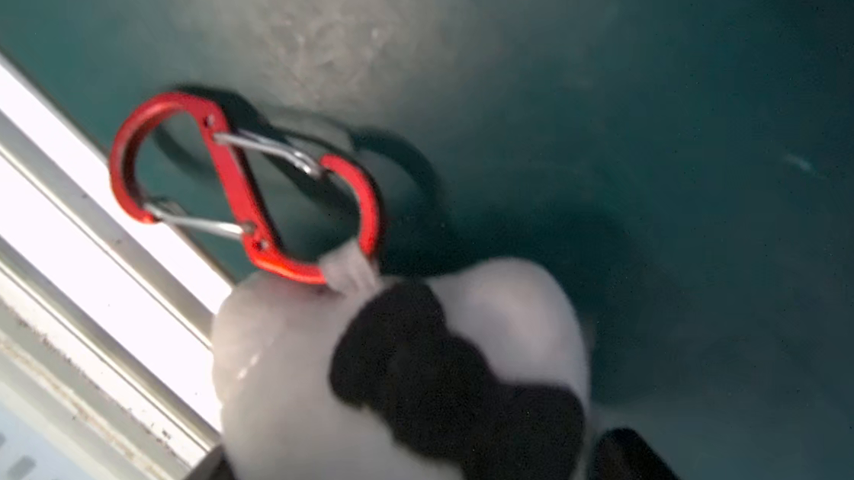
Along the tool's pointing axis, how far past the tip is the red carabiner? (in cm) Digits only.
2.3
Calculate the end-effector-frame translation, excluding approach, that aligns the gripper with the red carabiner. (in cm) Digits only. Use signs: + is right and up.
-3.4, +5.2
